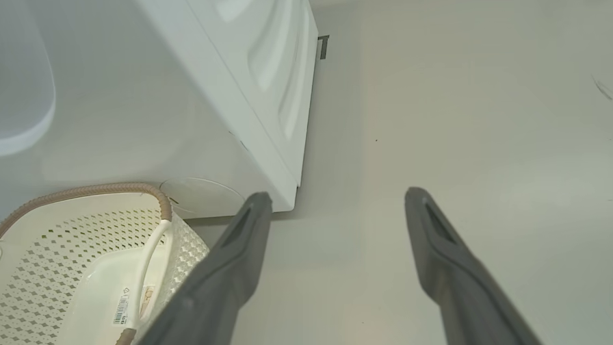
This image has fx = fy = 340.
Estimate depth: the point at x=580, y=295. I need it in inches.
12.5 inches.
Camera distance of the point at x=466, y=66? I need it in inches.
21.0 inches.
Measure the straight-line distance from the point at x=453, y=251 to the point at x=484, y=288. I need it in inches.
0.5 inches.
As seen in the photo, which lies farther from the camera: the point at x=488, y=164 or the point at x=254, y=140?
The point at x=488, y=164.
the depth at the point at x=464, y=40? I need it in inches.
22.3 inches.
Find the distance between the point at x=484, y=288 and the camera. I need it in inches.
2.8 inches.
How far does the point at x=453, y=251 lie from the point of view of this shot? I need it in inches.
3.2 inches.
